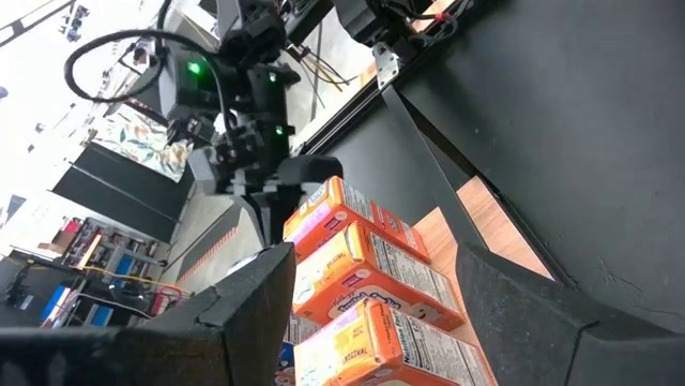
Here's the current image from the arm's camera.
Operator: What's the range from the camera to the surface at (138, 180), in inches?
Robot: Looks like 198.5 inches.
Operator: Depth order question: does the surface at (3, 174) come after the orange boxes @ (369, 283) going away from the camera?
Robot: Yes.
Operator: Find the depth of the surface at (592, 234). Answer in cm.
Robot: Approximately 28.1 centimetres.
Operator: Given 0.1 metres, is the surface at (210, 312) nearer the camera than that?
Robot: Yes.
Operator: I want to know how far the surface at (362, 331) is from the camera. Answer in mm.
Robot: I'd estimate 190 millimetres.
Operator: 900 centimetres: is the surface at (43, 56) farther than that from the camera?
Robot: No.
